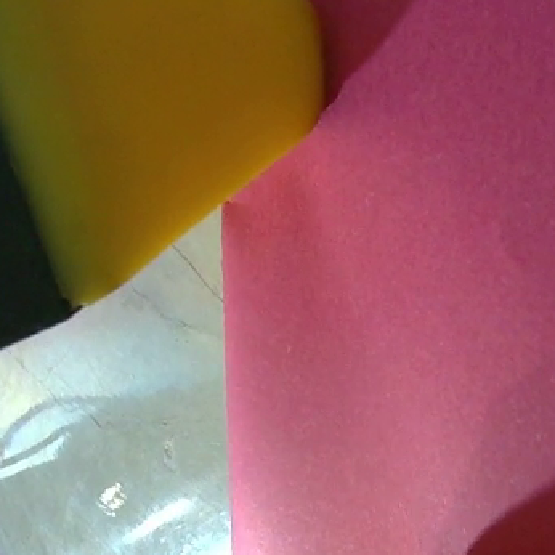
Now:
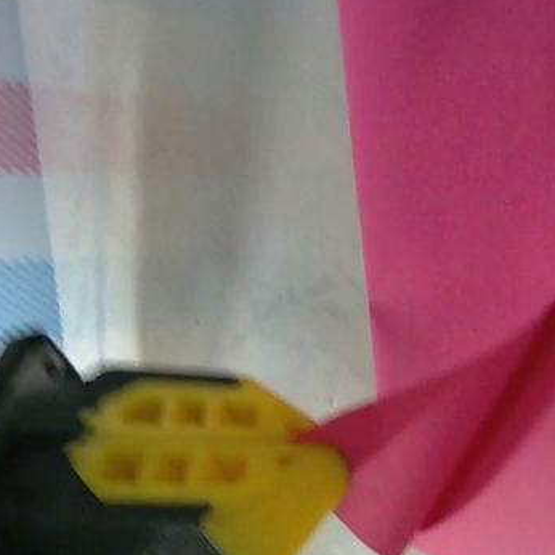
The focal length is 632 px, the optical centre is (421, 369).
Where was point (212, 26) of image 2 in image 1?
out of view
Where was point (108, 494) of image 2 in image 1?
out of view
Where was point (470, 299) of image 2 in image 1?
[452, 393]
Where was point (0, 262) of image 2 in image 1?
out of view
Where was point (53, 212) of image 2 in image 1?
out of view
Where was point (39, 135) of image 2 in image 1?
out of view
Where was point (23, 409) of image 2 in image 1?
out of view
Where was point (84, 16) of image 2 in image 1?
out of view
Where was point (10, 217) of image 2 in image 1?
out of view
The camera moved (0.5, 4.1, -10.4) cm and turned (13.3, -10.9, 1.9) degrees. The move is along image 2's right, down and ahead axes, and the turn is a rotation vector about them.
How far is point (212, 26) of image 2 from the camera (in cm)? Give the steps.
Match in image 1: out of view, so can't triangulate
Estimated depth ≈ 27.8 cm
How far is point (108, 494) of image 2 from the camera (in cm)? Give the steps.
Match in image 1: out of view, so can't triangulate
Estimated depth ≈ 14.2 cm
